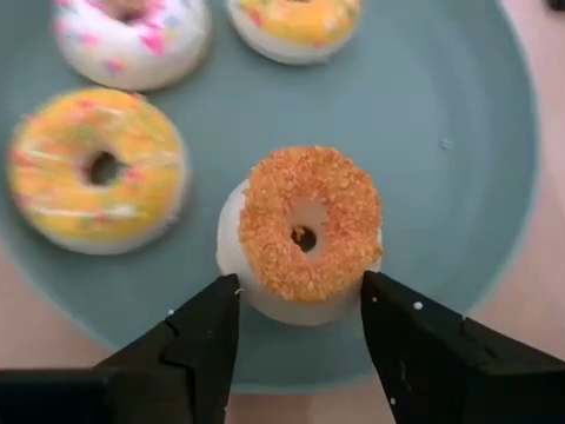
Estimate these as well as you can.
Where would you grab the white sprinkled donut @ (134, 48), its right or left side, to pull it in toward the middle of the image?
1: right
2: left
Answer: 1
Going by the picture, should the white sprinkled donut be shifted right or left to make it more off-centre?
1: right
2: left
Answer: 2
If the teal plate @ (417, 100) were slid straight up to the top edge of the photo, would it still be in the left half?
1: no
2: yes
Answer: 1
